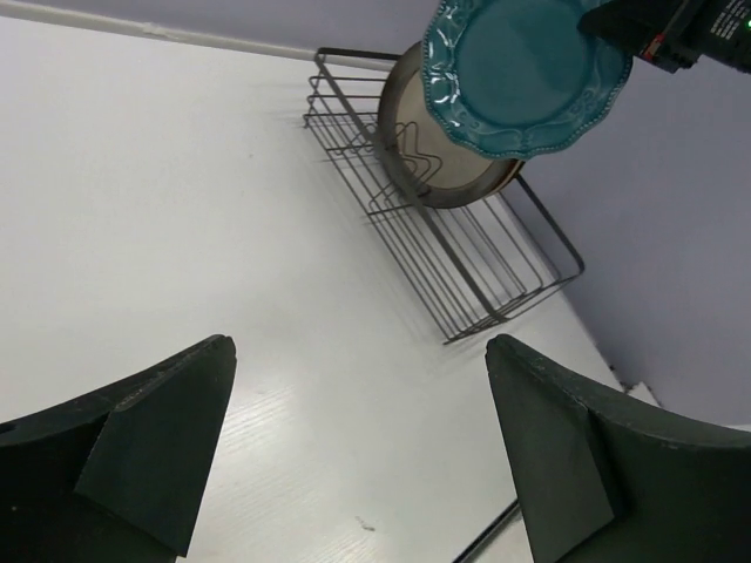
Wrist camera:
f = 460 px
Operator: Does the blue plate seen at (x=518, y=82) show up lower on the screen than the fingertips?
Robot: no
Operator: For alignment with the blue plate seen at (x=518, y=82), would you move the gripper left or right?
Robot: right
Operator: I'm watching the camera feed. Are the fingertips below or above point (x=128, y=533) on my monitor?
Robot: above
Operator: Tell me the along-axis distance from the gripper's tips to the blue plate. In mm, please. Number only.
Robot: 376
